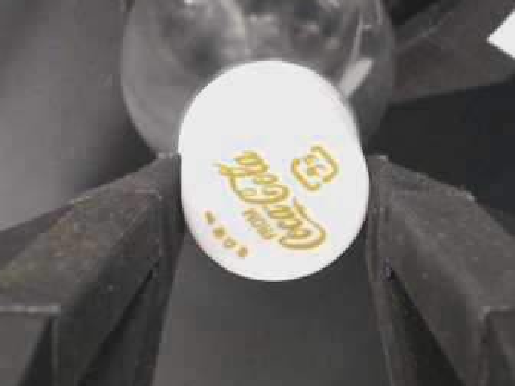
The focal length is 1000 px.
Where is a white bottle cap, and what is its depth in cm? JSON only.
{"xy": [273, 173], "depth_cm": 17.0}
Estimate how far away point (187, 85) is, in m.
0.218
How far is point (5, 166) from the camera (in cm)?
36.8
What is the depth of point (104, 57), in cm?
35.6
